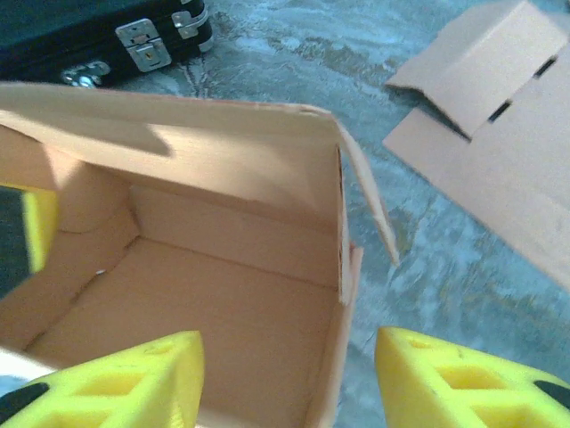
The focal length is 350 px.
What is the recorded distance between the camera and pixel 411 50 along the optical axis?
0.273 metres

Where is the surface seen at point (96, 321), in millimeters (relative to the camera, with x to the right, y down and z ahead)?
(-104, 59, 189)

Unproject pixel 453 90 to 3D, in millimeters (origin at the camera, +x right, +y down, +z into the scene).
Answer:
(112, -83, 230)

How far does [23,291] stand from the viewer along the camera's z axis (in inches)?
6.52

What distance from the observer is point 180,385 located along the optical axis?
0.077m

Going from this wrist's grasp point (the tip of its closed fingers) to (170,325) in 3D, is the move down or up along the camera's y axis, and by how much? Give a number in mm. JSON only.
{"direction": "down", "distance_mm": 26}

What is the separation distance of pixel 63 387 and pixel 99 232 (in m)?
0.152

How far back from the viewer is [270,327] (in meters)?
0.190

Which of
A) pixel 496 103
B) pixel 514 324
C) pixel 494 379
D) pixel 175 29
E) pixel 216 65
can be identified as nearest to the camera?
pixel 494 379

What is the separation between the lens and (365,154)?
9.52 inches

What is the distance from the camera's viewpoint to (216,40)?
0.990ft

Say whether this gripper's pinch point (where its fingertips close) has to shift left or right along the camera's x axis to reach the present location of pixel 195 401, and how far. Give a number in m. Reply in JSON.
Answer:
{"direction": "left", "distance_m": 0.024}

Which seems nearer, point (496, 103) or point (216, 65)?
point (496, 103)

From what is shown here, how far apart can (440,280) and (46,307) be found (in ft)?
0.712

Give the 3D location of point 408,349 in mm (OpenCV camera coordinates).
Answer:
(27, 30, 76)

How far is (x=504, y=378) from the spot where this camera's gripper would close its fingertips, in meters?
0.049

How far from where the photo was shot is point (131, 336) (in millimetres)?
185

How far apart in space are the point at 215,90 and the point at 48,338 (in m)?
0.204

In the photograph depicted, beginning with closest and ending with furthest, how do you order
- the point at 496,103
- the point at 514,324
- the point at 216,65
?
the point at 514,324
the point at 496,103
the point at 216,65

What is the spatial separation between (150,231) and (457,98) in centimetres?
22.0

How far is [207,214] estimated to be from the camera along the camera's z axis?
203 mm

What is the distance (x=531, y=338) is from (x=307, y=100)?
0.209m

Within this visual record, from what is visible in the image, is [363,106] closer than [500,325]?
No

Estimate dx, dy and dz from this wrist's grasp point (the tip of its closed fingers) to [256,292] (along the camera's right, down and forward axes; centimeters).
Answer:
(-1.8, 1.0, 11.0)

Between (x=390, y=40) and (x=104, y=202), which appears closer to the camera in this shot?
(x=104, y=202)

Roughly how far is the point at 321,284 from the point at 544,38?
22.4 centimetres

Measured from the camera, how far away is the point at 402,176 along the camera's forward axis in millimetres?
233
